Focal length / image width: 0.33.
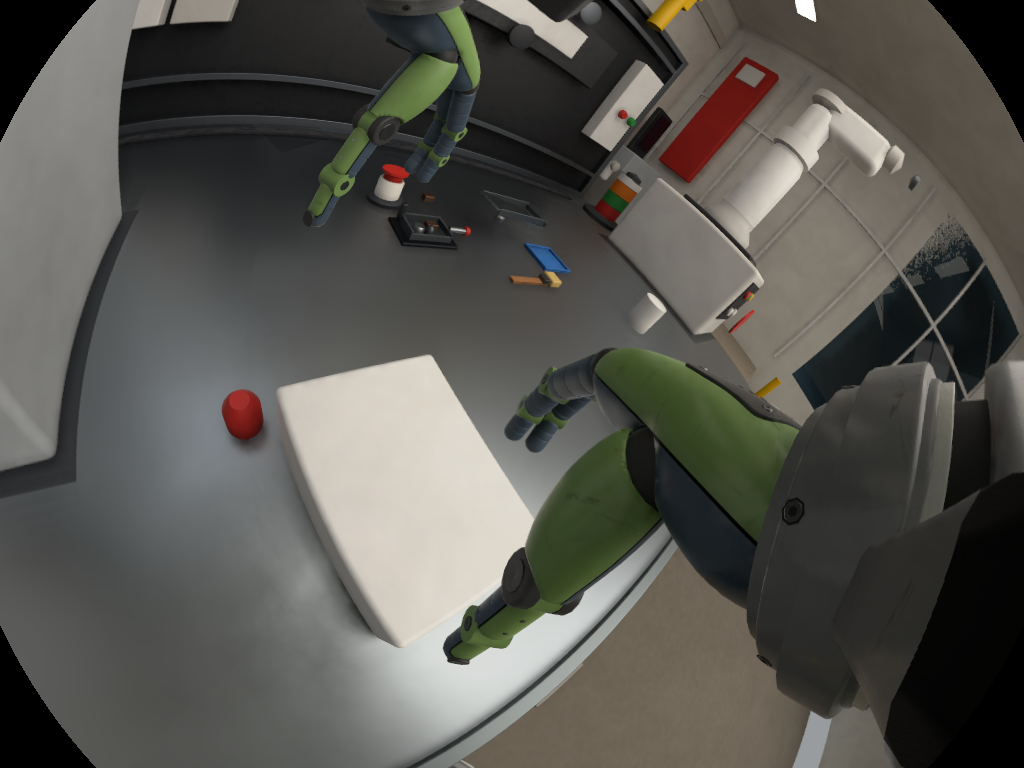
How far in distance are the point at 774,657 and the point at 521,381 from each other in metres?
0.70

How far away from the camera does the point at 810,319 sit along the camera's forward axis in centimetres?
257.0

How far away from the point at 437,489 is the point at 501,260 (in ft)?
2.74

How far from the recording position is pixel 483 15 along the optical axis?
87.9cm

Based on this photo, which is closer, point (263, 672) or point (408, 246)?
point (263, 672)

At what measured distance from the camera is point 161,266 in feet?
1.28

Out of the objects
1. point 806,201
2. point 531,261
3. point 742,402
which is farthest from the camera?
point 806,201

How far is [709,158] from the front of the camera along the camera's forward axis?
2.88 m

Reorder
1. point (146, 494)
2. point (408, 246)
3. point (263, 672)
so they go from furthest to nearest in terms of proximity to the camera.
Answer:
point (408, 246)
point (146, 494)
point (263, 672)

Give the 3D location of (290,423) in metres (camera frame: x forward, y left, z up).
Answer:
(0.303, 0.231, -0.041)

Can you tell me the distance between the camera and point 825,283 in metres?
2.36

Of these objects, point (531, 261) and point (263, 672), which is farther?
point (531, 261)

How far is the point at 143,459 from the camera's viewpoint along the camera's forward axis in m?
0.25

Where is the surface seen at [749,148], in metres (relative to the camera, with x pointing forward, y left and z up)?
(2.549, -2.698, 2.675)

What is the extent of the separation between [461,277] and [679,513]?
2.832 ft

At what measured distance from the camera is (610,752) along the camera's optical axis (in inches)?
33.61

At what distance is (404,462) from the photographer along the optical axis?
35.0 centimetres

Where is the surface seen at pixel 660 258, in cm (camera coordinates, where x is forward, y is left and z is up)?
(169.4, -82.9, 70.0)

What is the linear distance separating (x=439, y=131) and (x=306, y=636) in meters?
0.55

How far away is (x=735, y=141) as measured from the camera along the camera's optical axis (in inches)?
103.78

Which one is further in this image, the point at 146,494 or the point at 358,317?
the point at 358,317

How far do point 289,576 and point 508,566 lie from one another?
0.38m

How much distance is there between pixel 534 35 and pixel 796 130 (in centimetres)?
150.6
